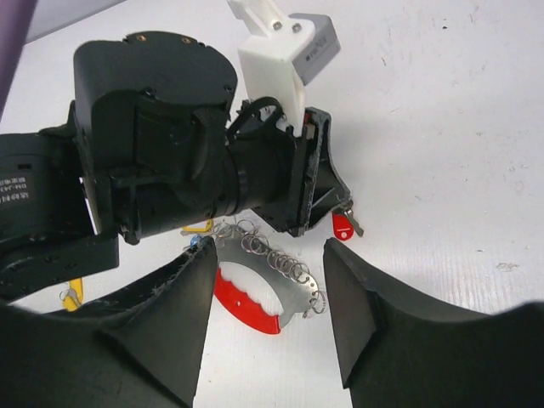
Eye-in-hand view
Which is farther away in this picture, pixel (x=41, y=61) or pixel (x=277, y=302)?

Pixel (x=41, y=61).

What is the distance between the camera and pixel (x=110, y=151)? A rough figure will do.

15cm.

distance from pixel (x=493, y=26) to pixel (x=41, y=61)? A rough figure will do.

85cm.

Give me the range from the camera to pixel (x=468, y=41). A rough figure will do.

36cm.

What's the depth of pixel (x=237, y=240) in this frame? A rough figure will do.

41cm.

